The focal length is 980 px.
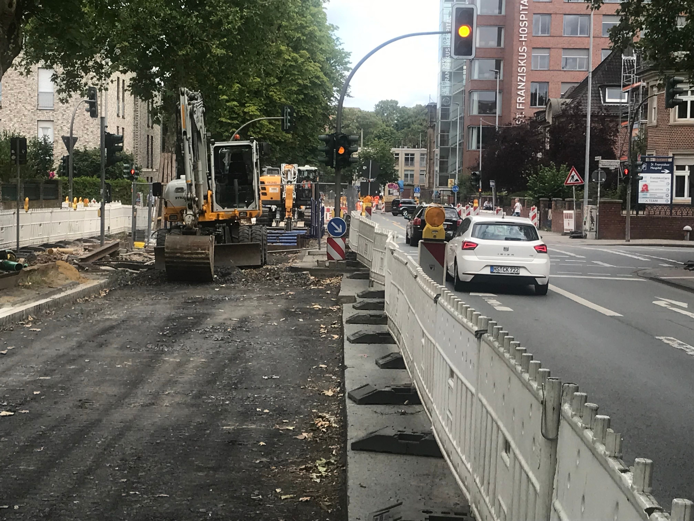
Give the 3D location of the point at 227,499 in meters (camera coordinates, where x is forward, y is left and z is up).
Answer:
(5.72, 0.70, -1.40)

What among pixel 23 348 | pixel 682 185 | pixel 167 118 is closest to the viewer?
pixel 23 348

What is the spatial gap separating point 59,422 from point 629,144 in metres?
36.3

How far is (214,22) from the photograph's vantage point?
2889 cm

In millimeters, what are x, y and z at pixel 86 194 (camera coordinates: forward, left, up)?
(58156, 15505, 3934)

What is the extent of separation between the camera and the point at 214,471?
6.31 metres

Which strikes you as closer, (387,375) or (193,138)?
(387,375)

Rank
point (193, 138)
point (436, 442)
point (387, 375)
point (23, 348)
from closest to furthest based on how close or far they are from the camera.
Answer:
1. point (436, 442)
2. point (387, 375)
3. point (23, 348)
4. point (193, 138)

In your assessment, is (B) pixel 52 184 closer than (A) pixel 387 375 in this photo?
No

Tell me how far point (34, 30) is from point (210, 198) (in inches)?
216

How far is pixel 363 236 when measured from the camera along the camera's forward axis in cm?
2084

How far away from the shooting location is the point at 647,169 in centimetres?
4409

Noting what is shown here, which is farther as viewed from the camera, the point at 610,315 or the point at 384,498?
the point at 610,315

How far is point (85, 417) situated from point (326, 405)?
201 centimetres

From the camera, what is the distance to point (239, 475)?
6246 millimetres

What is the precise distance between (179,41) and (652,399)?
24381mm

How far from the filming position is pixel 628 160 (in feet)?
144

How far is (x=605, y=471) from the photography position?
2.39 meters

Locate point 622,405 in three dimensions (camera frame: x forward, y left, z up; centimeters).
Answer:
(866, -244, -128)

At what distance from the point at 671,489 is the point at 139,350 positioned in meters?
6.86

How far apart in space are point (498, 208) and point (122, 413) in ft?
198

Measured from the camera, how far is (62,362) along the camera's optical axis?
34.2 ft

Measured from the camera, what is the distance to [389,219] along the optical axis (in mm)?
74188
